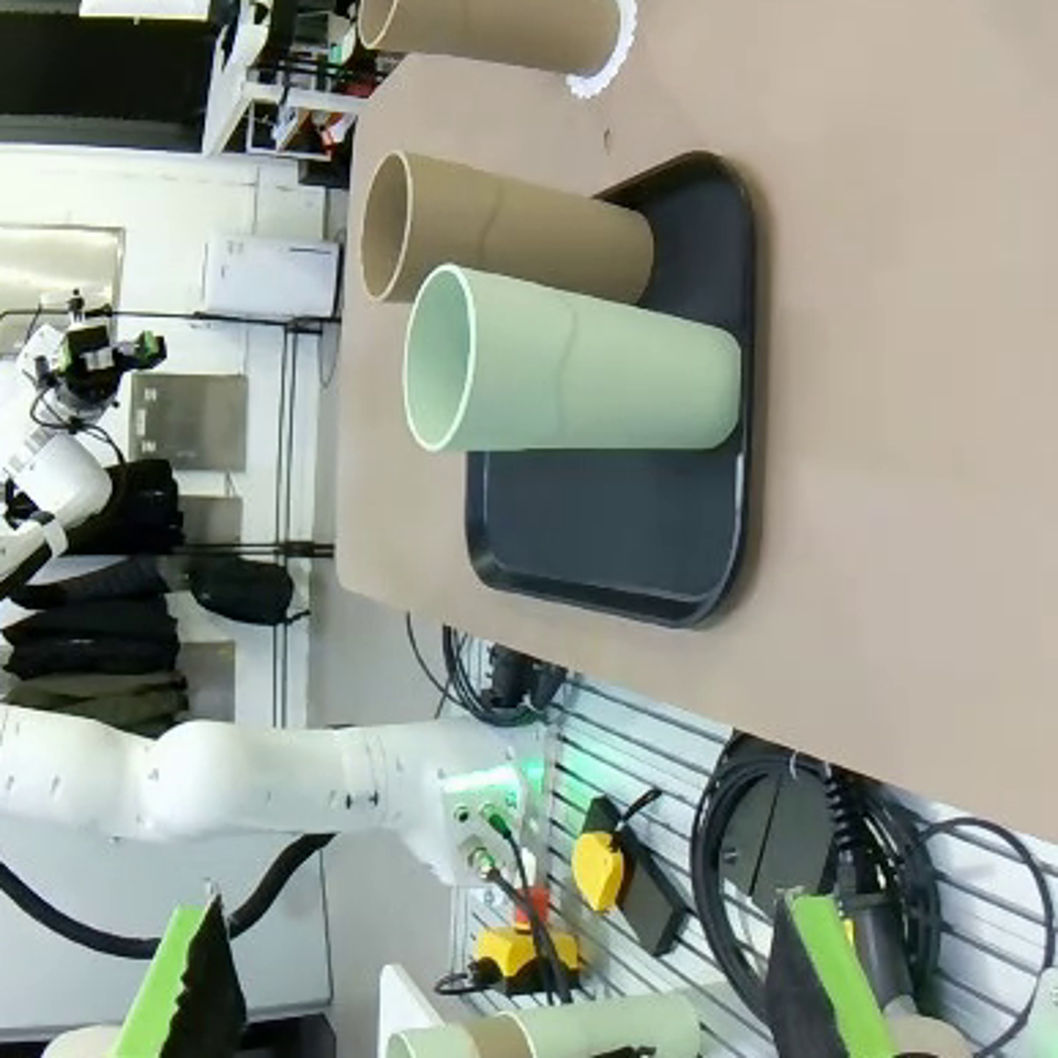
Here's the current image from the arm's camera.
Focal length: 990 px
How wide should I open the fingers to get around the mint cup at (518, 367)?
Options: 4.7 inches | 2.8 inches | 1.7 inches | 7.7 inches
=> 2.8 inches
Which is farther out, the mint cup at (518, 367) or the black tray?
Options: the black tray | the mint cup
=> the black tray
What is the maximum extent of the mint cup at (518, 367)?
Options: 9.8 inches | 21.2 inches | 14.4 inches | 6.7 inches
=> 6.7 inches
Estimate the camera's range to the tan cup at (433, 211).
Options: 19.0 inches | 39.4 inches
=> 19.0 inches
